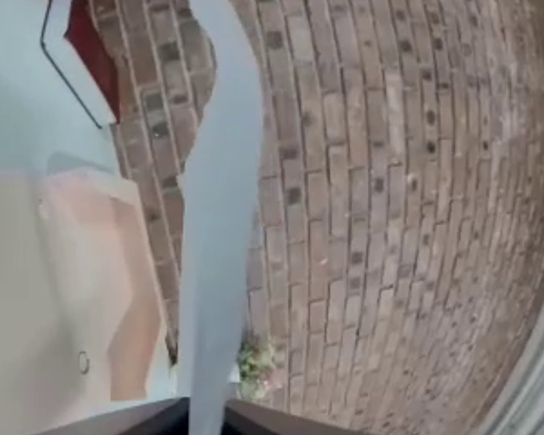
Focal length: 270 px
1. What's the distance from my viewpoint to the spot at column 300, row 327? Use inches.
34.6in or so.
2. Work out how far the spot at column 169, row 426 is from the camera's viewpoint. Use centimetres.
The depth is 6.9cm.
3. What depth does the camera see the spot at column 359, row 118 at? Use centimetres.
75.5cm, roughly.
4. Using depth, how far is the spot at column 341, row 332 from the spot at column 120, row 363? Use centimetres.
~77.9cm
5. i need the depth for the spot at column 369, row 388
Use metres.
1.072m or so.
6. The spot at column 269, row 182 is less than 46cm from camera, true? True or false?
False.
